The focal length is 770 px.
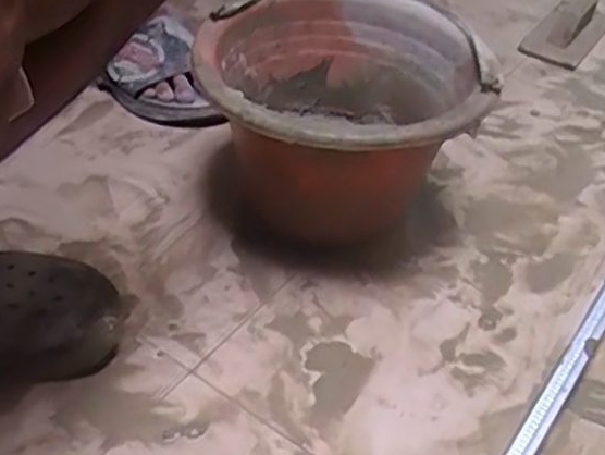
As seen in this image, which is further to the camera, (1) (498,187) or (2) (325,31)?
(1) (498,187)

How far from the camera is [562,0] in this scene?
3.394ft

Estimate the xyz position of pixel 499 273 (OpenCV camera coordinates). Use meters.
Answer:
(0.177, 0.041, 0.693)

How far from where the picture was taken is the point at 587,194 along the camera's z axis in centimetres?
82.1

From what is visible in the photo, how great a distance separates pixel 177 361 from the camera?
0.59 meters

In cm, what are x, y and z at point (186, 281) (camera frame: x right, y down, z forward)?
(-9.9, 4.6, 65.6)

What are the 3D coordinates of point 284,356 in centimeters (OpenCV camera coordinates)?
(-1.4, 10.1, 60.6)

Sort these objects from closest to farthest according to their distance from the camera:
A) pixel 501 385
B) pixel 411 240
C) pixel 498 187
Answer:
pixel 501 385, pixel 411 240, pixel 498 187

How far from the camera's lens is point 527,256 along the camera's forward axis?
0.72 meters

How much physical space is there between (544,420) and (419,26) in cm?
37.2

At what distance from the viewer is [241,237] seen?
0.74 metres

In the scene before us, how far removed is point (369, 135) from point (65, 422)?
0.976ft

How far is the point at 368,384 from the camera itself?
23.31 inches

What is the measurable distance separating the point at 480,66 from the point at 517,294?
204 mm

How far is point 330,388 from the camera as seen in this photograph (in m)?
0.58

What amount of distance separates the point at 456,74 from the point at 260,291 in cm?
25.2

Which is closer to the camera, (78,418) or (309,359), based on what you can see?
(78,418)

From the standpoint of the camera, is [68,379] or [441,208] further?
[441,208]

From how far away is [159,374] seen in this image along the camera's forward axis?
58.1 centimetres

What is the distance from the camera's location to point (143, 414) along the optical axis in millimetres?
554

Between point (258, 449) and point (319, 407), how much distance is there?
56 mm

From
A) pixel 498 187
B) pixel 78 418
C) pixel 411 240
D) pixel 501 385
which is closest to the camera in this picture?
pixel 78 418

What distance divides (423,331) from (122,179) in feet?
1.07
